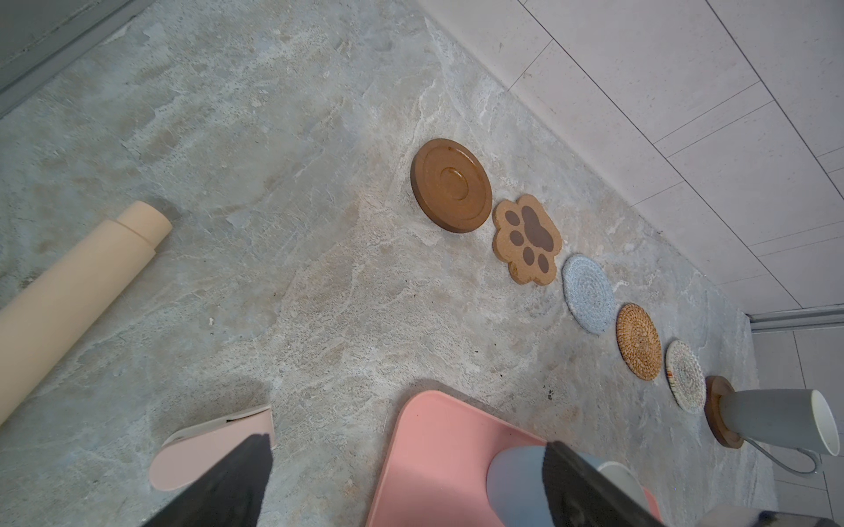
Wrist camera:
The move that takes the tool tip to the beige roll at <68, 300>, in its own frame, is 7.6 in to the left, 0.0 in up and 3.2 in forward.
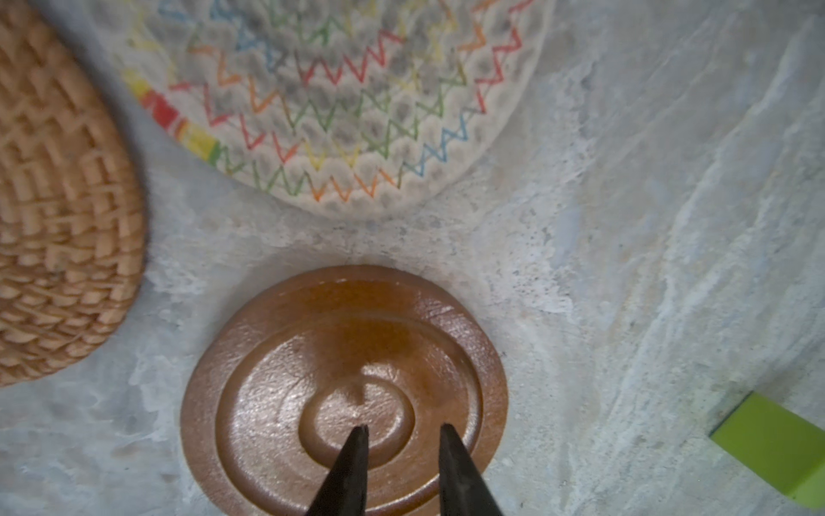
The move that takes the tool tip to the disc at <344, 358>, in its own frame, is 0.7 in to the left, 0.9 in up and 0.4 in forward.
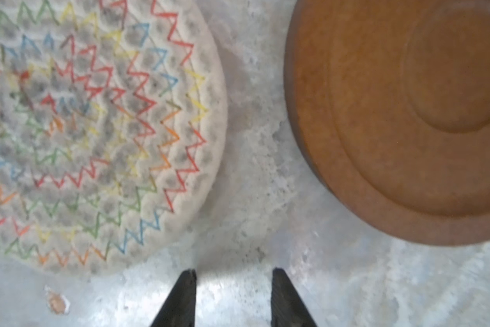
The move that takes the tool tip to the patterned coaster at <49, 87>, in its own frame, is 2.2 in to the left, 2.5 in up and 0.5 in forward.
